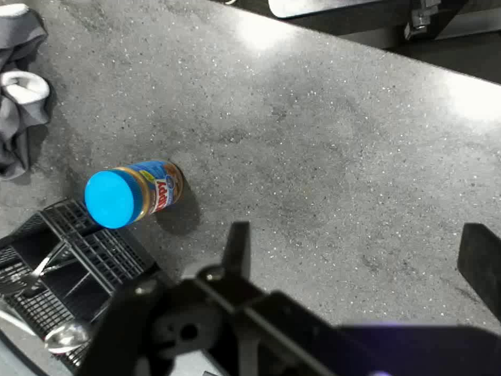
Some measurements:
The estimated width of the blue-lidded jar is 7.3 cm.
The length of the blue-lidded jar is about 14.6 cm.
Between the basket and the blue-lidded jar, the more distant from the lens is the basket.
